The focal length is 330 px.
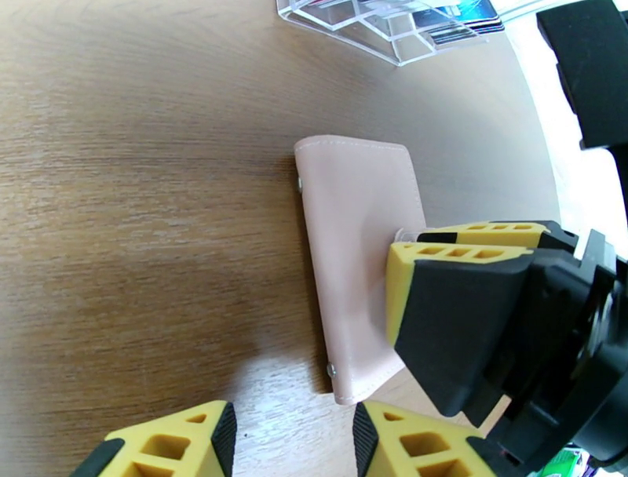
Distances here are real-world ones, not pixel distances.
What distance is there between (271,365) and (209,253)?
4.7cm

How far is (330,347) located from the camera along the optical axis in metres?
0.124

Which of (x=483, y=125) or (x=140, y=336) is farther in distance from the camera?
(x=483, y=125)

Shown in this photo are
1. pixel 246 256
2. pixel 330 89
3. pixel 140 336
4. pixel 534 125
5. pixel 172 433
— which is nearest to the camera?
pixel 172 433

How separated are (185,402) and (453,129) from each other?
0.776 feet

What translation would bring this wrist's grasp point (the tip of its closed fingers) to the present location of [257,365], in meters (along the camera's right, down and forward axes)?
(-0.018, -0.006, 0.023)

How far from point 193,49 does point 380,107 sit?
104 mm

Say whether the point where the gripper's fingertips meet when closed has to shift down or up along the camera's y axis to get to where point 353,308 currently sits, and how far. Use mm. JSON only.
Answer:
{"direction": "up", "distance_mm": 25}

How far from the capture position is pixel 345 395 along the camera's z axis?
123 mm

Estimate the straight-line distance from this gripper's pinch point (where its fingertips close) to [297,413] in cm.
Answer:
3.5

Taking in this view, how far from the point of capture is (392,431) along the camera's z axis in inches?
2.73

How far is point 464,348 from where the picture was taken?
0.280 ft

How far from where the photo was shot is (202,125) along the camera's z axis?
0.109 metres

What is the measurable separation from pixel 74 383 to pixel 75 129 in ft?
0.266

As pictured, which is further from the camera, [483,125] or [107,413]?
[483,125]

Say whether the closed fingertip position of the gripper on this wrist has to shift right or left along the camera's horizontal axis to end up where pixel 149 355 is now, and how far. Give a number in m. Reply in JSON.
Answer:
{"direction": "left", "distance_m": 0.050}

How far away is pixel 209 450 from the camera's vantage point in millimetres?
66

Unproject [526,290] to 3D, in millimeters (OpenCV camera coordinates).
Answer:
(62, 12, 74)

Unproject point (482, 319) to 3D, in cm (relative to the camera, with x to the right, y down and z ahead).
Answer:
(5.0, 2.0, 7.9)

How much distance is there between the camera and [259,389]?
11.3cm

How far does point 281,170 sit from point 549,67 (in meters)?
0.766

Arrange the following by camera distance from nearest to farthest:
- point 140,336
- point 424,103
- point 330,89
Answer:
point 140,336, point 330,89, point 424,103

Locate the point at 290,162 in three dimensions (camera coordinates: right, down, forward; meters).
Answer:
(-0.004, -0.034, 0.129)

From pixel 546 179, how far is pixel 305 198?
0.500 metres

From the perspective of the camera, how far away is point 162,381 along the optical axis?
3.69 inches

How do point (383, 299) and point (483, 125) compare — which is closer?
point (383, 299)

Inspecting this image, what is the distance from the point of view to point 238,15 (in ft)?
0.394
